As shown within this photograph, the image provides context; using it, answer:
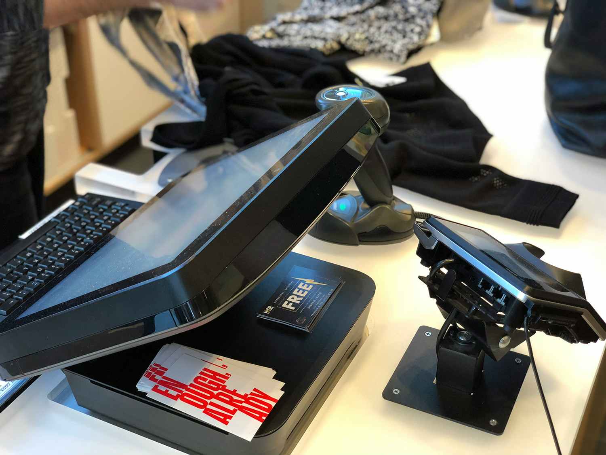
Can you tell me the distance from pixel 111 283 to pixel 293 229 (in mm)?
166

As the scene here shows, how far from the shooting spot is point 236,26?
9.20ft

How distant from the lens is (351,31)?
148 centimetres

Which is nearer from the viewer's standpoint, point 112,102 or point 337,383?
point 337,383

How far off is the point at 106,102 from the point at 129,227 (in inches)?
70.3

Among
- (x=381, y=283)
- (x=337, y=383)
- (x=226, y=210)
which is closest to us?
(x=226, y=210)

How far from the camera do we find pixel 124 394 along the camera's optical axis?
0.61 meters

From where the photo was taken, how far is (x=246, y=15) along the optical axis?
2760mm

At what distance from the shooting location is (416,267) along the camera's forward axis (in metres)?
0.87

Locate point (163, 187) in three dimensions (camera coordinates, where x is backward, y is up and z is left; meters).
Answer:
(-1.02, 0.06, 0.22)

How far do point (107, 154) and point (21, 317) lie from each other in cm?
200

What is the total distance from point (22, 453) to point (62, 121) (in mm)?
1792

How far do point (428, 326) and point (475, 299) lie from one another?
16 cm

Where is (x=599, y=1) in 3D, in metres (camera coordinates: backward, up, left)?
(-1.02, 0.36, -0.47)

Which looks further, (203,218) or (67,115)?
(67,115)

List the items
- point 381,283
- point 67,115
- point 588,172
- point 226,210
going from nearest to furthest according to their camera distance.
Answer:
1. point 226,210
2. point 381,283
3. point 588,172
4. point 67,115

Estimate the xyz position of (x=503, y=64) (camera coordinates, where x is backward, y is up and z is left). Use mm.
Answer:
(-1456, 368, -452)

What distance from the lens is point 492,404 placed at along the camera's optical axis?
0.66 metres

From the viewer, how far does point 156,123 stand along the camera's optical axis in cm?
122

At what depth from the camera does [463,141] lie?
110 centimetres

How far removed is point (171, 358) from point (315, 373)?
15 centimetres

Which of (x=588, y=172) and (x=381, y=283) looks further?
(x=588, y=172)

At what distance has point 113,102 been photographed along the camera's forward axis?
2408 millimetres
